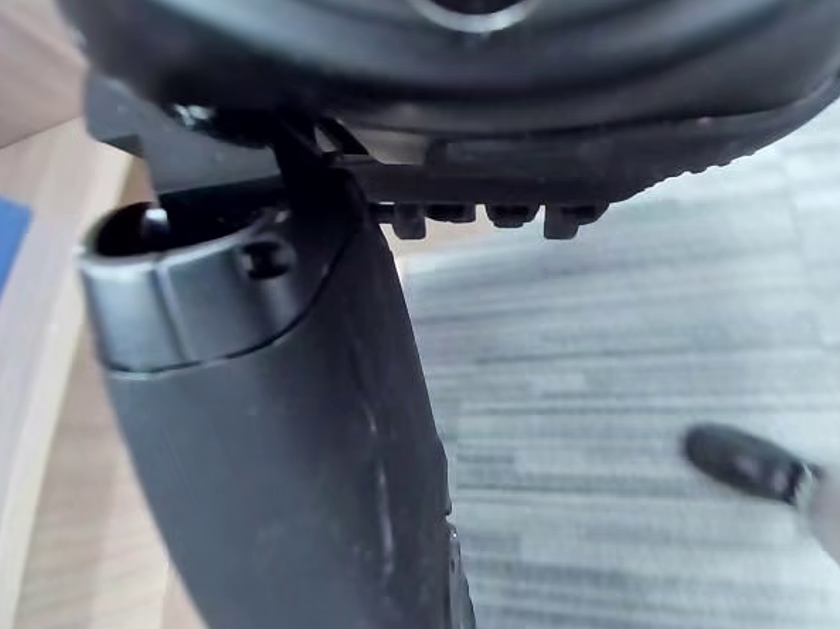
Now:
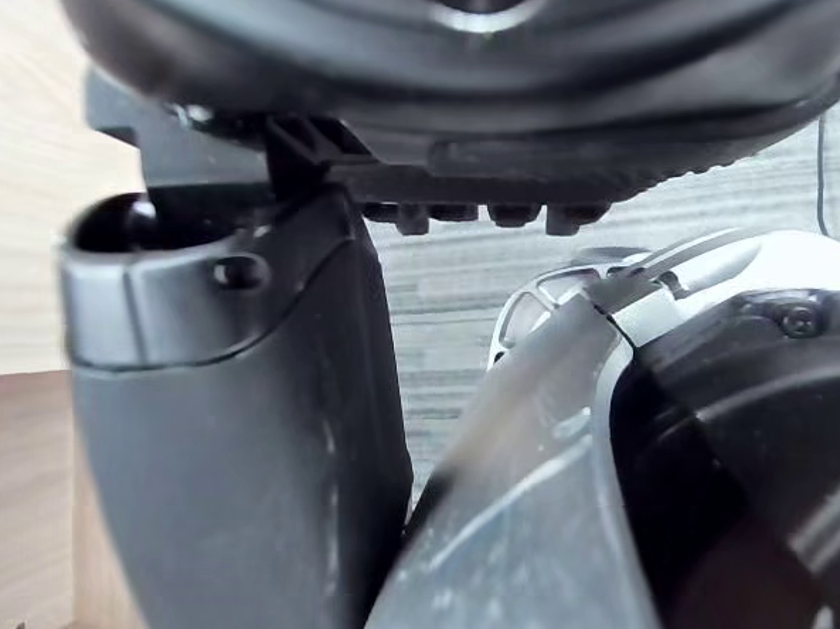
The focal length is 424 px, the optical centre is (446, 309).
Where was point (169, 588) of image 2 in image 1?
moved
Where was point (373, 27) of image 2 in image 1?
moved
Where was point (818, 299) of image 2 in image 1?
out of view
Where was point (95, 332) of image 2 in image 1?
moved
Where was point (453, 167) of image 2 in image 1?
on the gripper
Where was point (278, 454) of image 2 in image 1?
moved
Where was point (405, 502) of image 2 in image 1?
on the gripper
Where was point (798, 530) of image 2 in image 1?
out of view
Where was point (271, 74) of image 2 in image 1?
on the gripper
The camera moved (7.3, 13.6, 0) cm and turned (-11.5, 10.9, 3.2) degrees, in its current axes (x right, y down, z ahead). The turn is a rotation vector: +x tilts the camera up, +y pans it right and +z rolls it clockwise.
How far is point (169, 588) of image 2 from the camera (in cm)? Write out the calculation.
In image 1: it moved, so can't triangulate
Depth by eye ≈ 5.6 cm
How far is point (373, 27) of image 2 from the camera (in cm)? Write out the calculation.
In image 1: it moved, so can't triangulate
Depth by eye ≈ 4.2 cm
